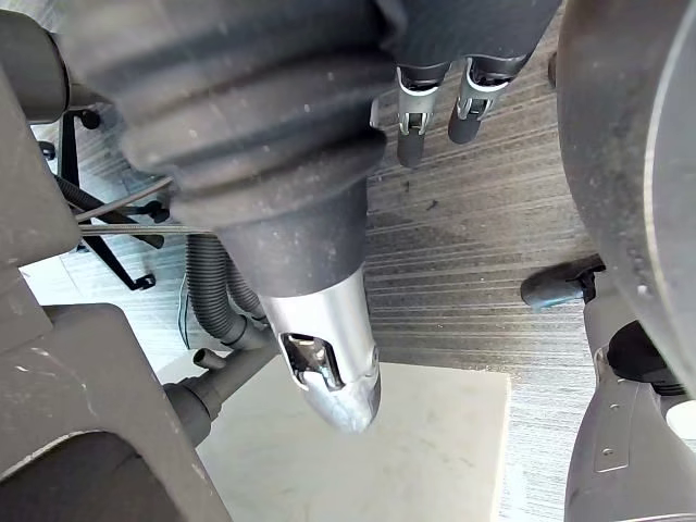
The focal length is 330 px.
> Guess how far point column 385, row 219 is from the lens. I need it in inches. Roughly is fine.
About 26in
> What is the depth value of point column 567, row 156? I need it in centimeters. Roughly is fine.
About 6cm
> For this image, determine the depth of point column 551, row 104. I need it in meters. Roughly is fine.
About 0.49m
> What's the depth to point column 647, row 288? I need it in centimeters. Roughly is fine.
About 7cm
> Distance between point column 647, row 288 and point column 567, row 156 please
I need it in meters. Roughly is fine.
About 0.03m
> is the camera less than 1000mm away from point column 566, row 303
Yes
